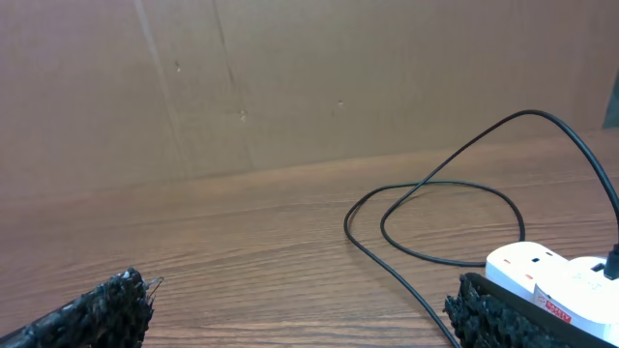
Please report the left/right offset of the power strip at column 566, row 285 from the gripper.
(A) 19.1 cm to the left (B) 19.1 cm to the right

(B)

Estimate the distance between the camera and the power strip at column 566, row 285.
(A) 10.8 cm (B) 48.5 cm (C) 5.1 cm (D) 22.9 cm

(D)

